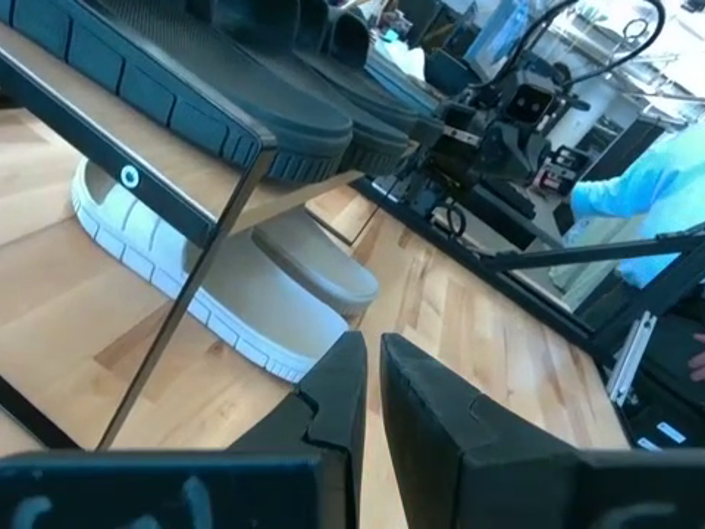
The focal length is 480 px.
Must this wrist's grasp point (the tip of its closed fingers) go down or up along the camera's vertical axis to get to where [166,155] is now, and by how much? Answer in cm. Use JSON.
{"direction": "up", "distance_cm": 6.1}

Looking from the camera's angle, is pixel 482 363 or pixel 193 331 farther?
pixel 482 363

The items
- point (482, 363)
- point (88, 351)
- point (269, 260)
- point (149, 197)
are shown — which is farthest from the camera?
point (482, 363)

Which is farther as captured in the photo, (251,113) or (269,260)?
(269,260)

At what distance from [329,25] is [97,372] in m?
0.334

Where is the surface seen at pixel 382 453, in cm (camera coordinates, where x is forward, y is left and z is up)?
(28.0, -1.7, -11.1)

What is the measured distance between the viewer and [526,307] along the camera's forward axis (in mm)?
711

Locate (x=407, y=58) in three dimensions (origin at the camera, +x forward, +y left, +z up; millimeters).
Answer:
(1064, -121, 457)

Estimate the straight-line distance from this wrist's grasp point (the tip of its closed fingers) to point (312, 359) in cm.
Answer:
18.6

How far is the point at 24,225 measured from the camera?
0.253 meters

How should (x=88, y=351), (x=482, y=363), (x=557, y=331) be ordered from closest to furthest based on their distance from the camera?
(x=88, y=351) < (x=482, y=363) < (x=557, y=331)

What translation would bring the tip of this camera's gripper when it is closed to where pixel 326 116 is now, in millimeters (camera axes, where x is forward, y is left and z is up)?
(101, 16, 85)

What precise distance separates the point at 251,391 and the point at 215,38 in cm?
18.6

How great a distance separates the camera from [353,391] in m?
0.074

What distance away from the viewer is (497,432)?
6.3cm

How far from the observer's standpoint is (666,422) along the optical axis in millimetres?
718

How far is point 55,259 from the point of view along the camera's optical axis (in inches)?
9.76

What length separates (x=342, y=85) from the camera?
31.5cm

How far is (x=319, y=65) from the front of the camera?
0.340 m

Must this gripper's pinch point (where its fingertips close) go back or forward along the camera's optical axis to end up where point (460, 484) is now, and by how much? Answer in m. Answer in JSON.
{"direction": "back", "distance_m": 0.052}

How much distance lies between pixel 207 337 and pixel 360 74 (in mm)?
278

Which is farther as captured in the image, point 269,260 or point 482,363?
point 482,363

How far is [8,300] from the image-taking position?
0.218 meters

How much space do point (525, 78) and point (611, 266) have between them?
0.373 metres

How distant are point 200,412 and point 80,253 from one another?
11.4 cm

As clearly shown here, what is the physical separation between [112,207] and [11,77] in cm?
12.4

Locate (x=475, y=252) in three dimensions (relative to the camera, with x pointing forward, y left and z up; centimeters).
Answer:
(68.4, -17.3, 1.7)
